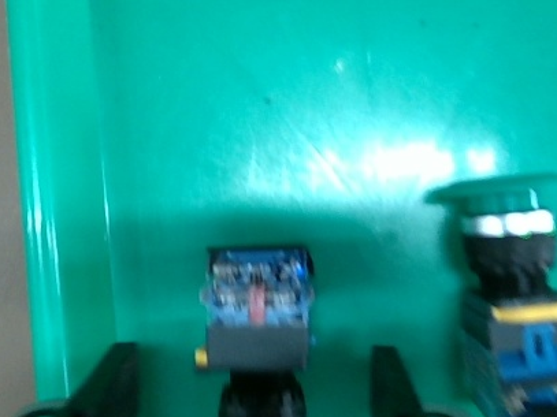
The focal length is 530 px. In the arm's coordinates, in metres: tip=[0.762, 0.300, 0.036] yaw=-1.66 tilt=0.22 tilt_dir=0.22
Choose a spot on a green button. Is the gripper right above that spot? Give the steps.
Green button: pixel (257, 346)
Where the gripper would land: (261, 363)
Error right in the picture ≈ -0.001 m
Error up in the picture ≈ 0.005 m
Picture right, in the arm's axes = (cos(yaw), sin(yaw)) = (cos(-1.66), sin(-1.66)) = (-0.089, -0.996)
Picture up, in the arm's axes = (-sin(yaw), cos(yaw)) = (0.996, -0.089)
Move = error right × picture right + error up × picture up = -0.001 × (-0.089, -0.996) + 0.005 × (0.996, -0.089) = (0.005, 0.001) m
Goal = tip + move = (0.762, 0.300) + (0.005, 0.001) = (0.767, 0.301) m
Length of the move = √(0.005² + 0.001²) = 0.005 m
Lined up (within 0.02 m)? 0.005 < 0.02, so yes
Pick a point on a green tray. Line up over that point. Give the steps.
Green tray: pixel (371, 12)
Where the gripper would land: (261, 363)
Error right in the picture ≈ 0.040 m
Error up in the picture ≈ 0.126 m
Picture right, in the arm's axes = (cos(yaw), sin(yaw)) = (cos(-1.66), sin(-1.66)) = (-0.089, -0.996)
Picture up, in the arm's axes = (-sin(yaw), cos(yaw)) = (0.996, -0.089)
Move = error right × picture right + error up × picture up = 0.040 × (-0.089, -0.996) + 0.126 × (0.996, -0.089) = (0.122, -0.051) m
Goal = tip + move = (0.762, 0.300) + (0.122, -0.051) = (0.884, 0.249) m
Length of the move = √(0.122² + (-0.051)²) = 0.132 m
Lined up already (within 0.02 m)? 0.132 ≥ 0.02, so no
